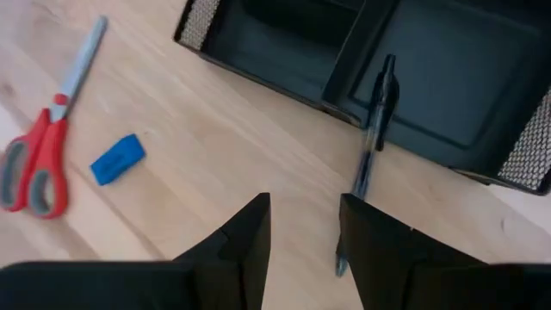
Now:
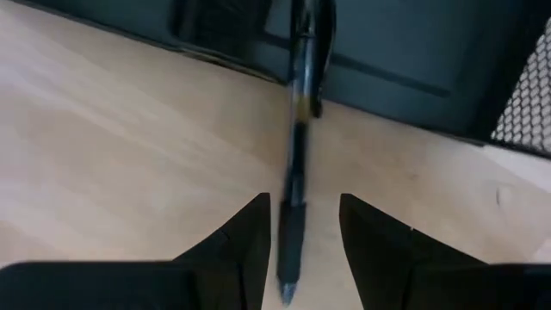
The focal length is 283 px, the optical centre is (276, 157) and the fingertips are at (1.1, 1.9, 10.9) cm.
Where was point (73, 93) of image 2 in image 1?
[235, 118]
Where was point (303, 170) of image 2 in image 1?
[366, 179]
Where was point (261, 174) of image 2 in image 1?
[338, 181]
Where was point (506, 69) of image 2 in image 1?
[510, 133]
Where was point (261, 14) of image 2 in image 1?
[353, 87]
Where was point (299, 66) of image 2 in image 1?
[373, 120]
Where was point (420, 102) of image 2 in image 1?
[448, 150]
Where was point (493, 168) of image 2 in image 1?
[498, 201]
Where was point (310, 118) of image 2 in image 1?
[375, 150]
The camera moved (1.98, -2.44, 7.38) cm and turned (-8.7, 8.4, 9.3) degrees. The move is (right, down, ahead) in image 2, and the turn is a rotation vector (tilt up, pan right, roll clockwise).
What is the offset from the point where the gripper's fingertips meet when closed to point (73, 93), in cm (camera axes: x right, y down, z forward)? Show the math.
Same point in image 1: (235, 118)
Lens distortion: small
Corrected for the turn = (235, 118) rotated by (8.7, -8.4, -9.3) degrees = (180, 82)
Disparity in x = 180 - 73 = 107 px
Pixels from centre = 180 - 276 = -96 px
Depth = (focal length * move right - pixels from centre * move ahead) / disparity = (283 * 1.98 - (-96) * 7.38) / 107 = (560.34 - (-708.48)) / 107 = 1268.82 / 107 = 11.9 cm
Right of the camera = (x - centre x) * depth / focal length = (73 - 276) * 11.9 / 283 = -8.5 cm
Down from the camera = (y - centre y) * depth / focal length = (93 - 157) * 11.9 / 283 = -2.7 cm
From the fingertips = (right, down, depth) - fingertips = (-8.5, -2.7, 11.9) - (1.1, 1.9, 10.9) = (-9.6, -4.6, 1.0) cm
Between the fingers? no
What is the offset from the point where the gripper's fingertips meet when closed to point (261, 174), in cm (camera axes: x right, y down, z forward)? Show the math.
Same point in image 1: (338, 181)
Lens distortion: small
Corrected for the turn = (338, 181) rotated by (8.7, -8.4, -9.3) degrees = (295, 131)
Disparity in y = 131 - 174 = -43 px
Pixels from centre = 131 - 157 = -26 px
Depth = (focal length * move down - pixels from centre * move ahead) / disparity = (283 * (-2.44) - (-26) * 7.38) / (-43) = (-690.52 - (-191.88)) / (-43) = -498.64 / (-43) = 11.6 cm
Right of the camera = (x - centre x) * depth / focal length = (261 - 276) * 11.6 / 283 = -0.6 cm
Down from the camera = (y - centre y) * depth / focal length = (174 - 157) * 11.6 / 283 = 0.7 cm
From the fingertips = (right, down, depth) - fingertips = (-0.6, 0.7, 11.6) - (1.1, 1.9, 10.9) = (-1.7, -1.2, 0.7) cm
Between the fingers? maybe
